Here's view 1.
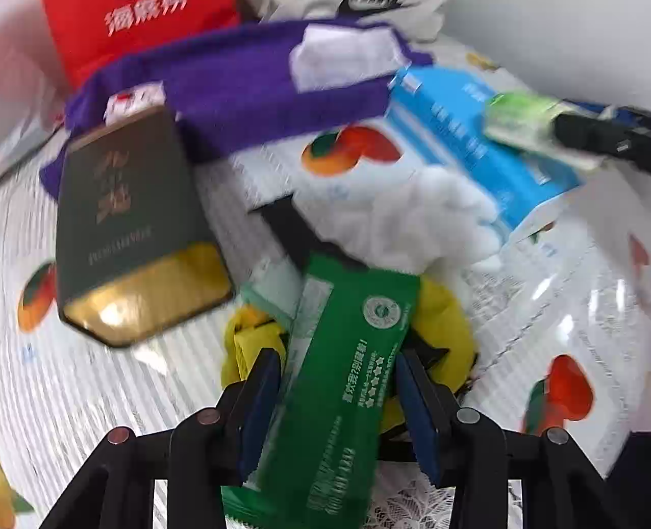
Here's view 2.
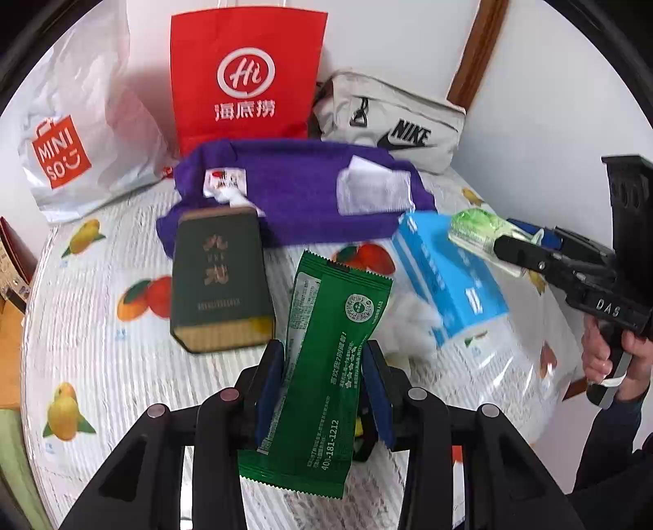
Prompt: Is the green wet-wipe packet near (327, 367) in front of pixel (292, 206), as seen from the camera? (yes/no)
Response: Yes

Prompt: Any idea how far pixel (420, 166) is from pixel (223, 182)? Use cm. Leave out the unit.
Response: 39.9

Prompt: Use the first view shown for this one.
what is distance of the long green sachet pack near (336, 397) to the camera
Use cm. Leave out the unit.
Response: 11.0

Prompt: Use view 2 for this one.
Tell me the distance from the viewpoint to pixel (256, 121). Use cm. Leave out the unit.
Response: 33.2

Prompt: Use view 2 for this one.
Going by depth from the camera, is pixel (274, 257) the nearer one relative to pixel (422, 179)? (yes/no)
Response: Yes

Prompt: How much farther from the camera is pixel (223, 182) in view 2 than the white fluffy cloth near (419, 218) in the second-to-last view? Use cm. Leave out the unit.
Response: 16.4

